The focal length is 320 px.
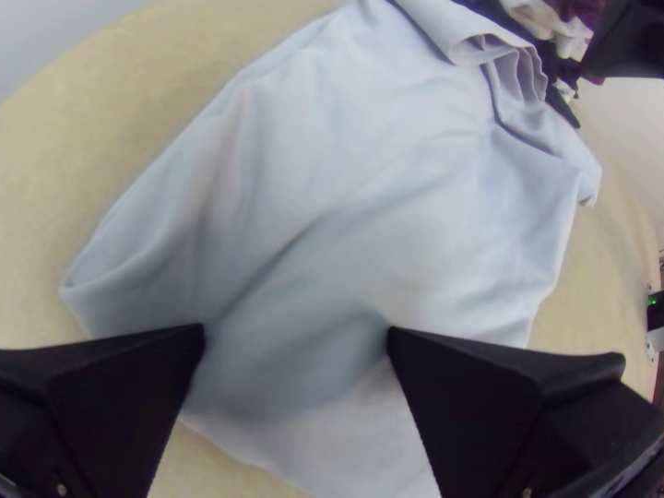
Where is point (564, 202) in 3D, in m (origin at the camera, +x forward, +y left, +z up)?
(0.149, -0.138, 0.028)

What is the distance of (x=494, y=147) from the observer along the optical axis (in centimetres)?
15.8

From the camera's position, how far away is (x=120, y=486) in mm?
45

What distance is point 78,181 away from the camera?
8.8cm

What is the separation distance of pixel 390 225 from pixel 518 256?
0.241 feet

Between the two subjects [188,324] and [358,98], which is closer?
[188,324]

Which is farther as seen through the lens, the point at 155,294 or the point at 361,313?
the point at 361,313

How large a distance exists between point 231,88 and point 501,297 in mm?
150

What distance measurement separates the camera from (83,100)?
96 mm

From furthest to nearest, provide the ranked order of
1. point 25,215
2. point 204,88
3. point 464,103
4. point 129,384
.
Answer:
1. point 464,103
2. point 204,88
3. point 25,215
4. point 129,384

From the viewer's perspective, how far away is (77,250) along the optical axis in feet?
0.272

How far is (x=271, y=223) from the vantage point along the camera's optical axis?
0.354ft

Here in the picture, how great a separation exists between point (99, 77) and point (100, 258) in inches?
3.55

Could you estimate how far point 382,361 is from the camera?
0.111 m

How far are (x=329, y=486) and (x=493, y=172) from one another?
6.51 inches

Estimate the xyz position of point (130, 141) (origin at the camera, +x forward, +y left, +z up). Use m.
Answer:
(0.099, 0.076, 0.042)

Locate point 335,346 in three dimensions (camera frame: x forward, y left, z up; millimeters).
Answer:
(107, -2, -34)

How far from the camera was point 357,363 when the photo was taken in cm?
10.8

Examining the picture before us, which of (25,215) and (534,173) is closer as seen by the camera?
(25,215)

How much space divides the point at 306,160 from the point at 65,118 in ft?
0.354

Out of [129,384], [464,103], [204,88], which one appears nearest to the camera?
[129,384]

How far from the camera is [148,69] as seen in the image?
0.109m

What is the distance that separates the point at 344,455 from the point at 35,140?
0.594ft
